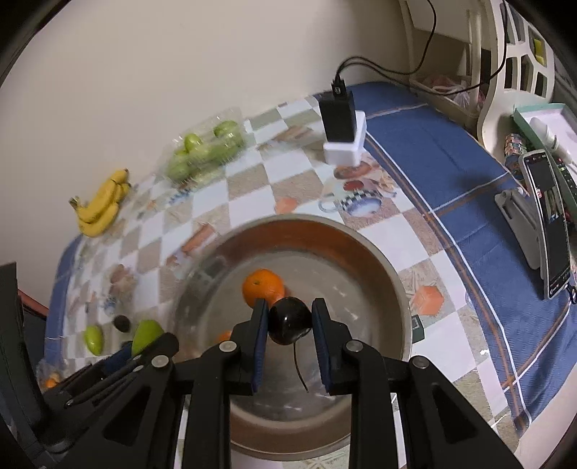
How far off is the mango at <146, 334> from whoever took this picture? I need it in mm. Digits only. 150
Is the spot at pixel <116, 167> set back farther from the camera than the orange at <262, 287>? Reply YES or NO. YES
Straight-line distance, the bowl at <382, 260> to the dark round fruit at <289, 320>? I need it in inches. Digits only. 4.1
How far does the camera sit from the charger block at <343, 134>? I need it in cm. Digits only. 25.4
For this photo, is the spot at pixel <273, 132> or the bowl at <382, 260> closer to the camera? bowl at <382, 260>
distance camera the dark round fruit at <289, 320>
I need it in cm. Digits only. 11.7
